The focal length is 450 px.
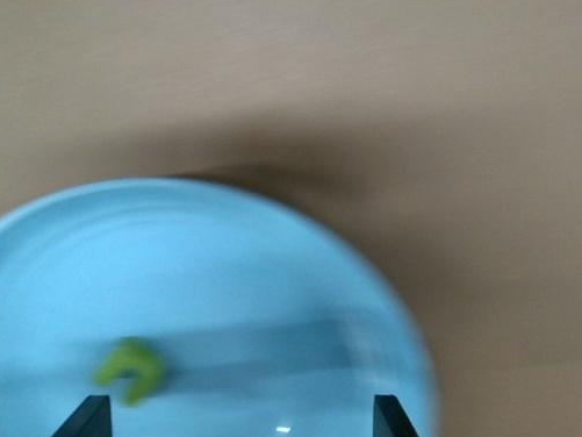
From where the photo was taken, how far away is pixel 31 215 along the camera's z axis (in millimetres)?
148

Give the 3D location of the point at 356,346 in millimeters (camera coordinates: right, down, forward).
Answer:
(25, 50, 173)

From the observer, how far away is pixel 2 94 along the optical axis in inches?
6.24

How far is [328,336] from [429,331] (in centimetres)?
4.3

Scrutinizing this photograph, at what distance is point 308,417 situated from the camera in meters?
0.184

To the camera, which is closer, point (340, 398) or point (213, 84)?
point (213, 84)

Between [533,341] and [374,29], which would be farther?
[533,341]

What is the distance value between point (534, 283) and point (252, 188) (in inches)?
4.64

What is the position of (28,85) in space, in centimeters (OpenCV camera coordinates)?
(-9.4, -4.8, 15.8)

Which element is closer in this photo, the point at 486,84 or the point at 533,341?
the point at 486,84

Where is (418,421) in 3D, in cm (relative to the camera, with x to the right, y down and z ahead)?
(4.9, 7.9, 17.3)

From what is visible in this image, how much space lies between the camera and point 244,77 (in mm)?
160

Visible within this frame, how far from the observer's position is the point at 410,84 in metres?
0.162

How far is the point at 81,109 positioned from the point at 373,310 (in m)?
0.128

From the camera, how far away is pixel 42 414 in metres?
0.180

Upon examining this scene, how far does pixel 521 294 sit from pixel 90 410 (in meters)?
0.164

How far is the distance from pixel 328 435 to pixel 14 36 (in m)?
0.193

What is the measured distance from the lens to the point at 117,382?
6.96 inches

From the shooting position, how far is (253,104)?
162 mm

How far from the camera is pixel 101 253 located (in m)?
0.164

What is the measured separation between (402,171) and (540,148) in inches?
2.00
